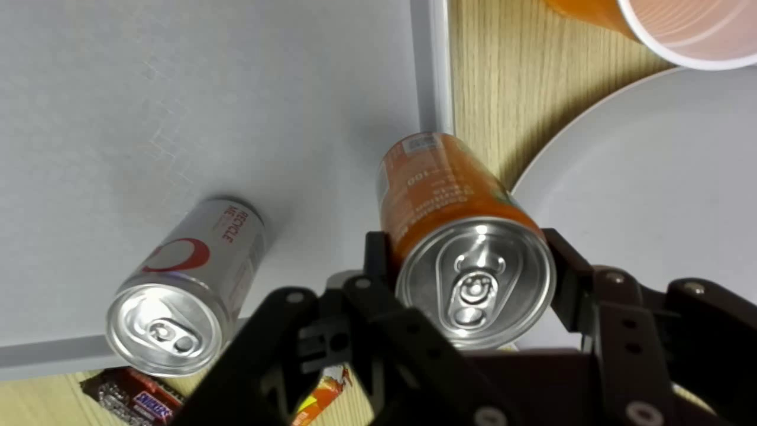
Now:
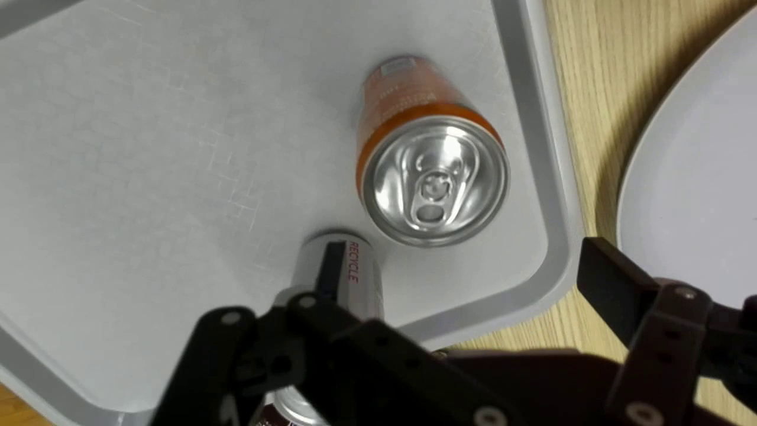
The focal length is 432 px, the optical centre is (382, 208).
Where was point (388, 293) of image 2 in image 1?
[272, 276]
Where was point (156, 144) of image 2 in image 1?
[75, 69]
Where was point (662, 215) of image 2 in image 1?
hidden
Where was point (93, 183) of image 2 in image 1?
out of view
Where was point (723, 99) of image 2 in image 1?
[594, 165]
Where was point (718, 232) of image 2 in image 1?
hidden
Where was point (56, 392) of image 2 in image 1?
out of view
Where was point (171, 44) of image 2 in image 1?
out of view
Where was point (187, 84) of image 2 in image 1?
[120, 21]
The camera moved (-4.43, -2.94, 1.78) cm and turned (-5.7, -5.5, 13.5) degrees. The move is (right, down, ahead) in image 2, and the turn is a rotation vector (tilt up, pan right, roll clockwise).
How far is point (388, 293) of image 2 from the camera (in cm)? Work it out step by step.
Same point in image 1: (272, 276)
Lens distortion: small
With the camera's turn undone = (272, 276) rotated by (5.7, 5.5, -13.5) degrees = (329, 250)
Parallax in x = 329 − 388 = -59 px
Pixels from centre = 329 − 382 = -53 px
Depth = (focal length × move right − pixels from centre × move ahead) / parallax = (432 × (-4.43) − (-53) × 1.78) / (-59) = (-1913.76 − (-94.34)) / (-59) = -1819.42 / (-59) = 30.8 cm
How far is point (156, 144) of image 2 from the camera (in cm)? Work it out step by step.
Same point in image 1: (75, 69)
Lens distortion: small
With the camera's turn undone = (75, 69) rotated by (5.7, 5.5, -13.5) degrees = (99, 100)
Parallax in x = 99 − 156 = -57 px
Pixels from centre = 99 − 382 = -283 px
Depth = (focal length × move right − pixels from centre × move ahead) / parallax = (432 × (-4.43) − (-283) × 1.78) / (-57) = (-1913.76 − (-503.74)) / (-57) = -1410.02 / (-57) = 24.7 cm
